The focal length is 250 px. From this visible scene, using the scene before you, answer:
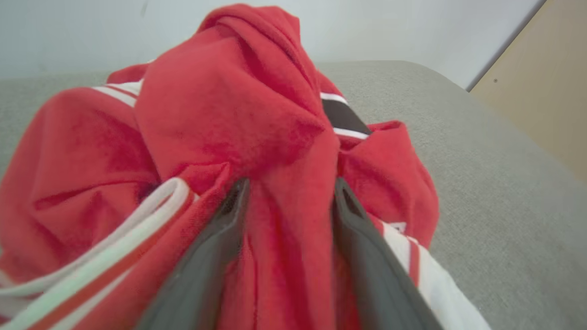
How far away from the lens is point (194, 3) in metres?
0.327

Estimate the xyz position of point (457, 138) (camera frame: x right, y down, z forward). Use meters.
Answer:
(0.186, -0.030, 0.280)

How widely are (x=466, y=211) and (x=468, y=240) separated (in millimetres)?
31

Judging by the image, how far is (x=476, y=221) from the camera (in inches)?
7.36

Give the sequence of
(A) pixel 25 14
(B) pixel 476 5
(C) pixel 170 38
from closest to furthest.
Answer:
(A) pixel 25 14 < (C) pixel 170 38 < (B) pixel 476 5

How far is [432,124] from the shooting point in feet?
0.925

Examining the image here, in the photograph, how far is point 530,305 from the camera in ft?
0.490

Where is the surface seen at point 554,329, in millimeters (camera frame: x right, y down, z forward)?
(167, 104, 142)

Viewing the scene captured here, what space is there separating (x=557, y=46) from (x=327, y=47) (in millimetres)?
897

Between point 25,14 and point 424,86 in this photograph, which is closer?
point 25,14

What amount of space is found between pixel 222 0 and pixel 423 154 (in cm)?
33.0

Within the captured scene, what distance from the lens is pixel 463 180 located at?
0.220m

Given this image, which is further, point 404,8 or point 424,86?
point 404,8

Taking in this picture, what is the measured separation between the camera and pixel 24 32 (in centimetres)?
24.8

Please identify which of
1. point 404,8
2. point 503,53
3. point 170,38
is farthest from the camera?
point 503,53

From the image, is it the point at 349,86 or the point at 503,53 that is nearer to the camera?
the point at 349,86

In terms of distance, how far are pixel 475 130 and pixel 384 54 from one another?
37.3 centimetres

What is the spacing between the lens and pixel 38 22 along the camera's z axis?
9.87 inches

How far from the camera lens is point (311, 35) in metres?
0.464

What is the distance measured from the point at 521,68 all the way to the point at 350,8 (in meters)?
0.904

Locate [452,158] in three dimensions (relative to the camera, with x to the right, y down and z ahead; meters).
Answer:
(0.157, -0.007, 0.242)

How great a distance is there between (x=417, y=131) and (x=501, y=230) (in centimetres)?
11.5

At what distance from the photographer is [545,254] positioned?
18.9 cm
